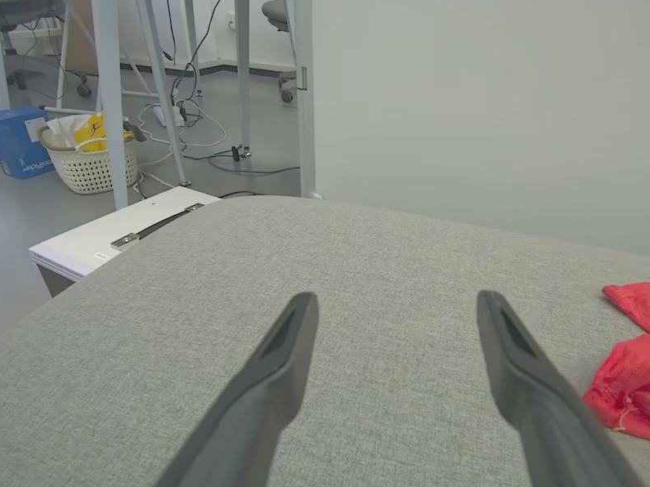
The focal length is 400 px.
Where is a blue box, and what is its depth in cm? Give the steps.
Location: (12, 126)
Edge pixels: (13, 109), (26, 177)
Size in pixels = √((26 - 13)² + (177 - 109)²) = 69 px
Actual size ≈ 22.1 cm
Depth = focal length × actual size / size in pixels = 400 × 22.1 / 69 = 128.1 cm
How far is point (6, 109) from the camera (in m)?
1.31
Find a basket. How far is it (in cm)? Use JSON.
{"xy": [82, 167], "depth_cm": 119.1}
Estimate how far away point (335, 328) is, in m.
0.28
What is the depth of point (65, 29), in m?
1.90
